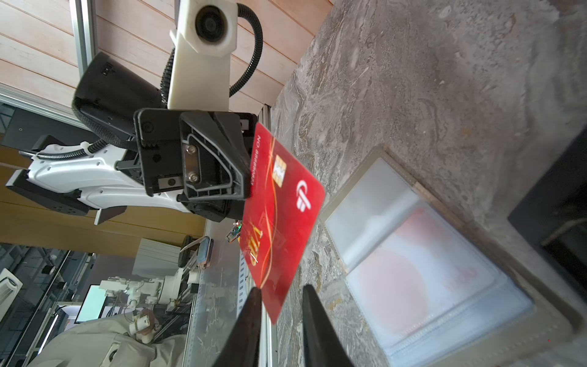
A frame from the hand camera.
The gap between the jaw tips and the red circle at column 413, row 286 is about 10.8 cm.
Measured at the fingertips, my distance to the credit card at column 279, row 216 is 3.6 cm.
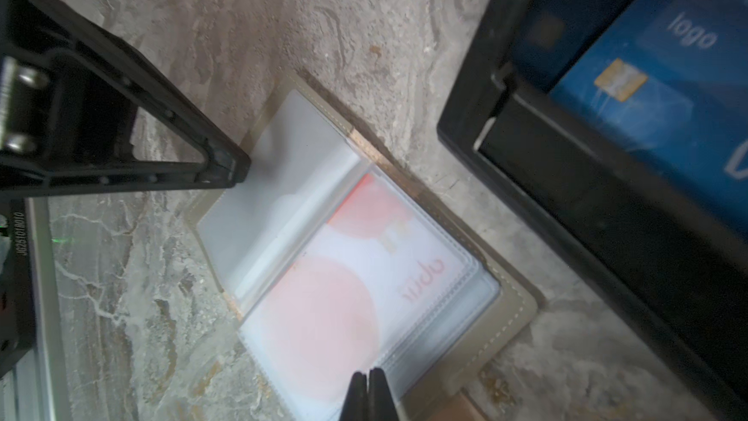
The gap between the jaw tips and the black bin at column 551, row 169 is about 8.3 cm.
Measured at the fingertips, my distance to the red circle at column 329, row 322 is 3.3 cm.
